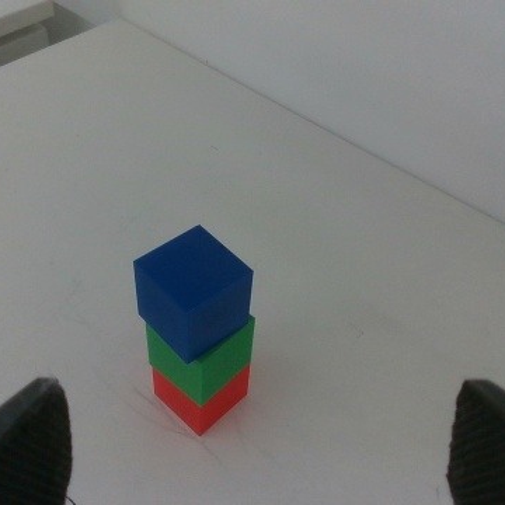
How far must the arm move sideways so the gripper is aligned with the green cube at column 201, row 376? Report lengths in metres. Just the number. Positive means left. Answer: 0.026
The blue cube at column 192, row 278, left of the hand or right of it? Answer: left
Along the gripper's axis, how far is the blue cube at column 192, row 278 ahead of the jaws? Report lengths in metres. Just the number. Answer: 0.243
Looking down the gripper's axis, how far ahead of the tips is the green cube at column 201, row 376? Report lengths in metres. Just the number. Answer: 0.246
